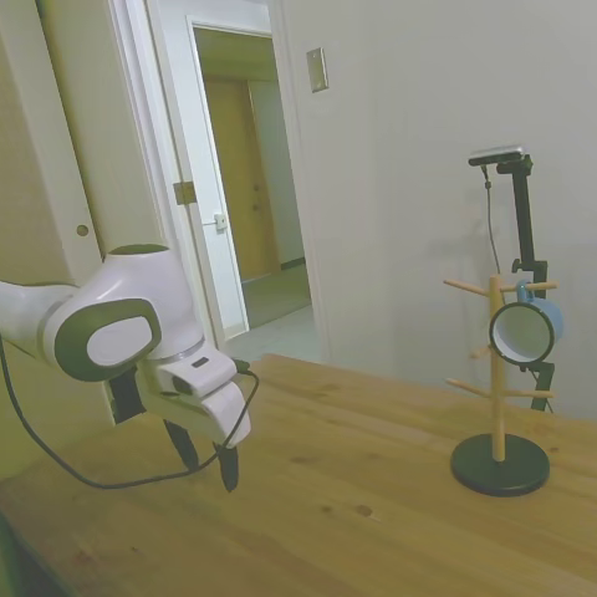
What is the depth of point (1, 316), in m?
0.54
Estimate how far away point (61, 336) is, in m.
0.50
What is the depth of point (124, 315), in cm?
52.1
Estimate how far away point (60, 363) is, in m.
0.51
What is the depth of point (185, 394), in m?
0.60
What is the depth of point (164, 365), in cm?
59.3
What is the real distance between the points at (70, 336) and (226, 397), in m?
0.19
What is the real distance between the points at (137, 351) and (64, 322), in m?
0.08
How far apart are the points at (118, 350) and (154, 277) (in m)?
0.09
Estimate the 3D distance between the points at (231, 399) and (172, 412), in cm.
12.2
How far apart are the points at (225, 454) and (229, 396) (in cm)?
10.3
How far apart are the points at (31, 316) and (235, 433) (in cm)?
26.9
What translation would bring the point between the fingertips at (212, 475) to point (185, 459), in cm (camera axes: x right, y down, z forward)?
-4.1, -2.1, 0.8
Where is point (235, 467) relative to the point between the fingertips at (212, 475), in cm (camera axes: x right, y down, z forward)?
4.2, -2.5, -3.7
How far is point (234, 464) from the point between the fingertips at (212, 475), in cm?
6.5
